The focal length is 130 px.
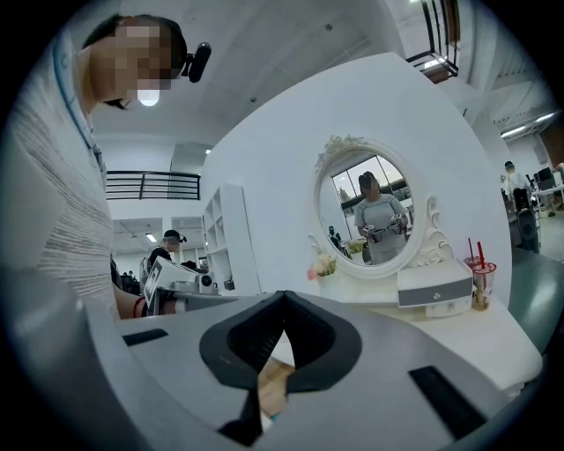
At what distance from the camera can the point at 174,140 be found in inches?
126.06

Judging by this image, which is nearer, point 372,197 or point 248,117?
point 372,197

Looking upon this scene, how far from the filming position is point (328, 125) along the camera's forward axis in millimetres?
645

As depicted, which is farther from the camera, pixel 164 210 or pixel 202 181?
pixel 202 181

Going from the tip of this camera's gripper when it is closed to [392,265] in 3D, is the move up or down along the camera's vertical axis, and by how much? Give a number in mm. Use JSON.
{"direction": "down", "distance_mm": 112}

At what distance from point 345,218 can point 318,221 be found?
0.150m

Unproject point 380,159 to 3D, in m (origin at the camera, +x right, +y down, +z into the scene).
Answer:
(0.437, -0.302, 0.490)

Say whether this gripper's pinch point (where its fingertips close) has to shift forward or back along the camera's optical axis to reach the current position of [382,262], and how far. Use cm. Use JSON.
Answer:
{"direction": "forward", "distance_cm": 40.5}

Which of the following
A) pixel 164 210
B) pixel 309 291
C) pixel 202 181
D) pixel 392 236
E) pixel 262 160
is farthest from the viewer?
pixel 202 181

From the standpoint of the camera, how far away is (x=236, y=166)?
1527 millimetres

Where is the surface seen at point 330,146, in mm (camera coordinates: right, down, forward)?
(244, -414, 610)

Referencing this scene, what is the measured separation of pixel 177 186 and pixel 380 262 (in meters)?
4.373

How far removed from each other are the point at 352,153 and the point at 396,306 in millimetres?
731

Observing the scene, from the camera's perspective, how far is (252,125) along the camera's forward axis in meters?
1.293

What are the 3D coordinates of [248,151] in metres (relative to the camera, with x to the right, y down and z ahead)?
(-0.383, -0.815, 1.321)

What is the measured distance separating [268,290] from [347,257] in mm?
777

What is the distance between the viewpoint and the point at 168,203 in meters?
2.703

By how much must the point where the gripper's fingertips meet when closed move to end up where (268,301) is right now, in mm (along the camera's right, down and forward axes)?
(-4, 0, -21)

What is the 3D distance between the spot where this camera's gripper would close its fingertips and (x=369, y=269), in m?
0.600

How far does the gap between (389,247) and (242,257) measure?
113.0 centimetres

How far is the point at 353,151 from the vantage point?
56.7cm

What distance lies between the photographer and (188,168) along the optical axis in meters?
3.932

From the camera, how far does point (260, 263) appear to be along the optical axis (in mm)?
1180

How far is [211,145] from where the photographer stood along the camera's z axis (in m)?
3.883

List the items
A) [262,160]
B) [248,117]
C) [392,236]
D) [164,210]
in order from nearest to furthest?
[392,236]
[262,160]
[248,117]
[164,210]

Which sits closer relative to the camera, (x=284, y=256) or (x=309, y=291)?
(x=309, y=291)

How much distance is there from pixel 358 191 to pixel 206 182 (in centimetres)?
309.3
